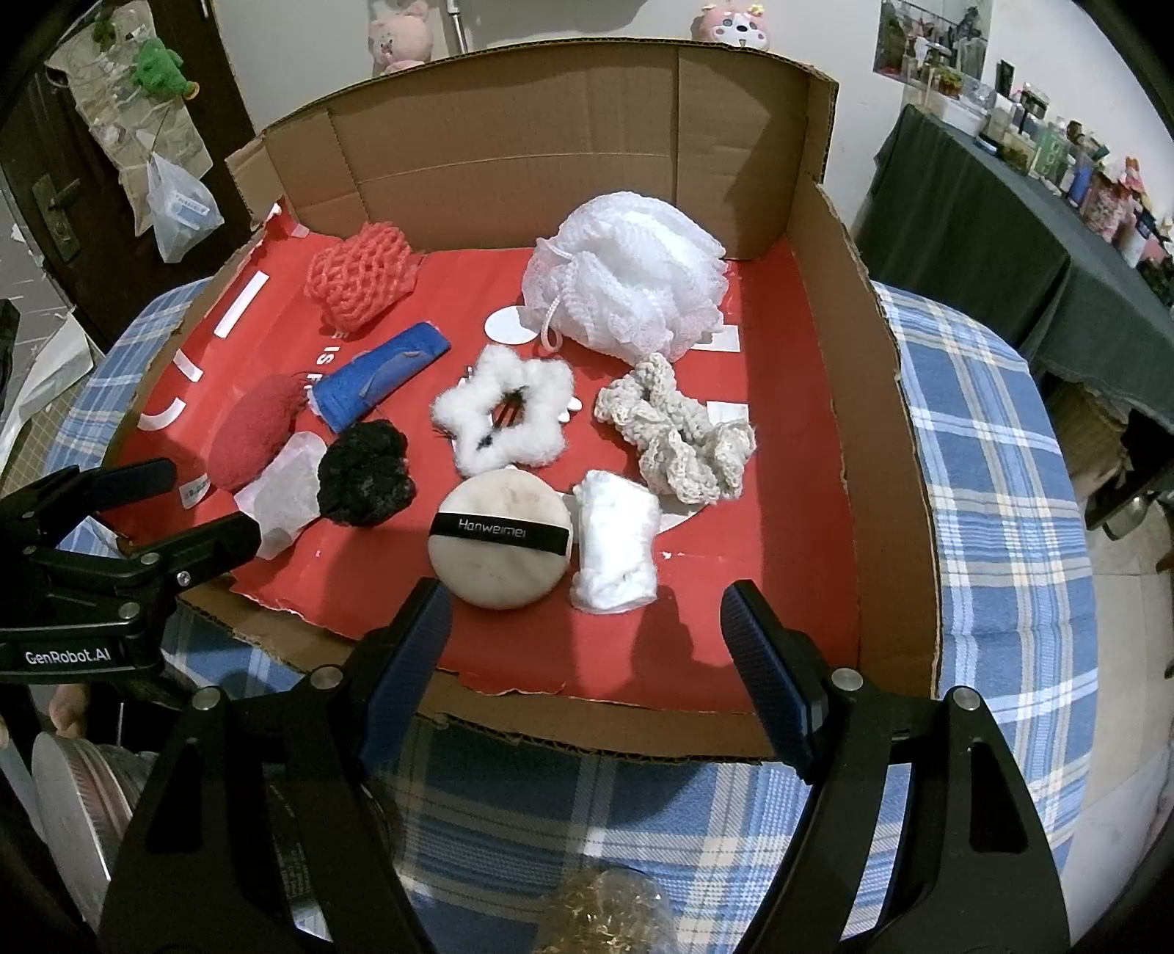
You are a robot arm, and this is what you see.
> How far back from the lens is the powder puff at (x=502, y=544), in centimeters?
15.7 cm.
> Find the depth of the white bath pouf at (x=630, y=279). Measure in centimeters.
17.4 cm.
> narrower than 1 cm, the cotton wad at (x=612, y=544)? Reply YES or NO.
NO.
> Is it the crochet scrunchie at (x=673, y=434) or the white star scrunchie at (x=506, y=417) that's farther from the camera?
The white star scrunchie.
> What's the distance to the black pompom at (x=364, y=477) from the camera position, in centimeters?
16.2 cm.
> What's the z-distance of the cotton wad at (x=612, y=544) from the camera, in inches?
5.9 in.
